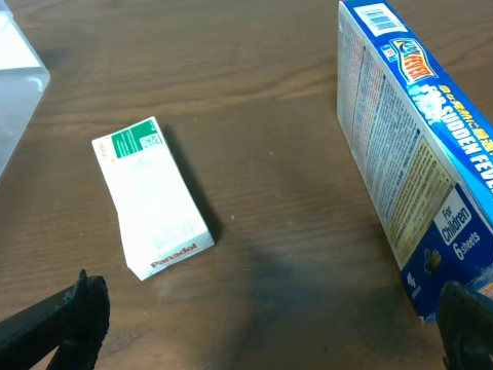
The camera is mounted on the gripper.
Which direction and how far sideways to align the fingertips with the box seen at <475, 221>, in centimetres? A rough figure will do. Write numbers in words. Seven centimetres to the right.
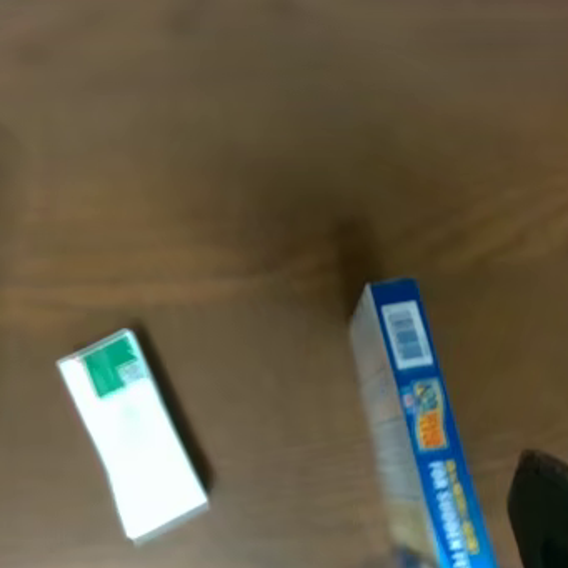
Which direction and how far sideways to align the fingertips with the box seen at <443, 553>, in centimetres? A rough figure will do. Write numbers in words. Nine centimetres to the right.
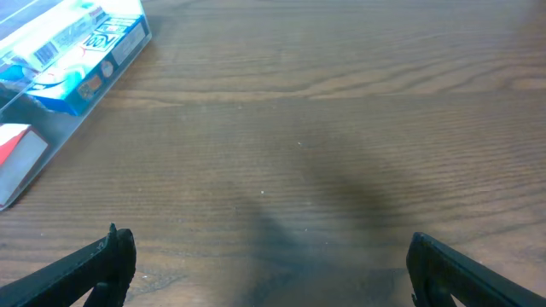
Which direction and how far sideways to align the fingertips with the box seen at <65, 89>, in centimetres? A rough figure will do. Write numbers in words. Twenty-two centimetres to the left.
